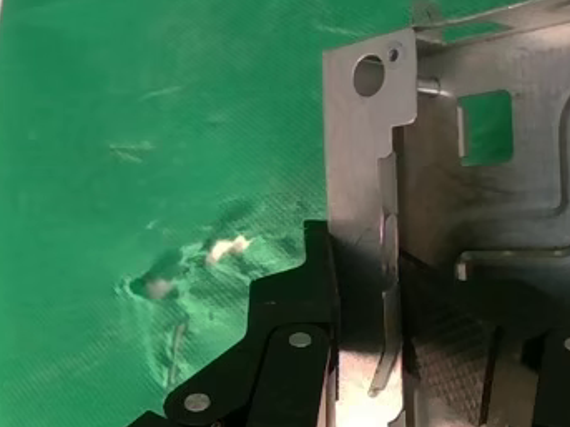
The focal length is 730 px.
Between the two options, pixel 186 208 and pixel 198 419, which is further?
pixel 186 208

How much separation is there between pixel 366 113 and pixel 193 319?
0.270ft

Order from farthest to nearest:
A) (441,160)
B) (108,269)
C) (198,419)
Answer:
1. (108,269)
2. (441,160)
3. (198,419)

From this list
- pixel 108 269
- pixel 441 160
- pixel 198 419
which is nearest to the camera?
pixel 198 419

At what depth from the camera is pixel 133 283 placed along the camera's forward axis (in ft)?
0.710

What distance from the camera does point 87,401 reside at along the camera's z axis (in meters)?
0.211

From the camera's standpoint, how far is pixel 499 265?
153 millimetres

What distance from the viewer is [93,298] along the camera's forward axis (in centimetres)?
22.1

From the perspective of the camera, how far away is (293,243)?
19.7 cm

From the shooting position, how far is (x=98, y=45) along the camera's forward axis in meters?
0.256

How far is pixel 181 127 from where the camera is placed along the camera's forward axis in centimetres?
22.7

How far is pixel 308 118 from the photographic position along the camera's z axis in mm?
208

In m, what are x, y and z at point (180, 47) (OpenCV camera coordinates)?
(-0.034, -0.055, 0.239)

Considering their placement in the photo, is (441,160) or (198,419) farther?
(441,160)

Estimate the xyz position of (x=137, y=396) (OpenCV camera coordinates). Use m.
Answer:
(-0.042, 0.052, 0.204)

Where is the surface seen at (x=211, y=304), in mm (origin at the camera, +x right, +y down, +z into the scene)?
(-21, 26, 202)

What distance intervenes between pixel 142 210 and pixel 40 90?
72 mm

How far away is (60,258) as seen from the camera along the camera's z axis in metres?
0.232

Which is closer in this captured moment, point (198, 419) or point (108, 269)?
point (198, 419)

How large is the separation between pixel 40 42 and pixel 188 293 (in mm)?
124

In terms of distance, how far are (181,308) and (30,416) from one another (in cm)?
6.1

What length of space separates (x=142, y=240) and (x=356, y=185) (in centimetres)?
8.9
